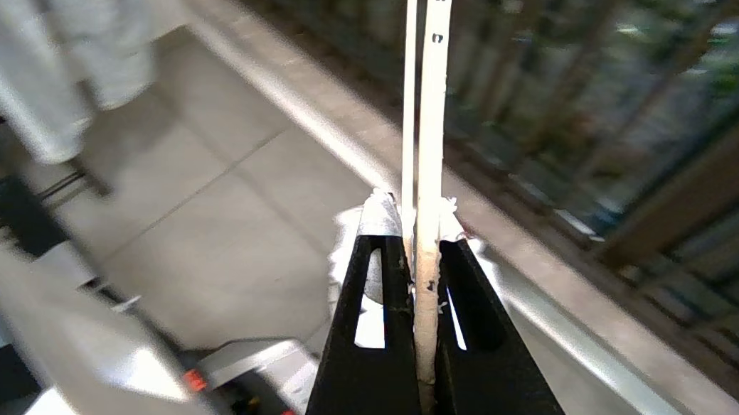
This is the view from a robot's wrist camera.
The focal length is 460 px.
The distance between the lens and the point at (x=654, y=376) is 100.4 centimetres.
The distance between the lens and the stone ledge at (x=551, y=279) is 110.7 centimetres.
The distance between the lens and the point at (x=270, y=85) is 157.3 centimetres.
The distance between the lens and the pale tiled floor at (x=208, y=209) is 148.4 centimetres.
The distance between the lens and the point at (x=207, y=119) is 164.2 centimetres.
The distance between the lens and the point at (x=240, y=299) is 135.2 centimetres.
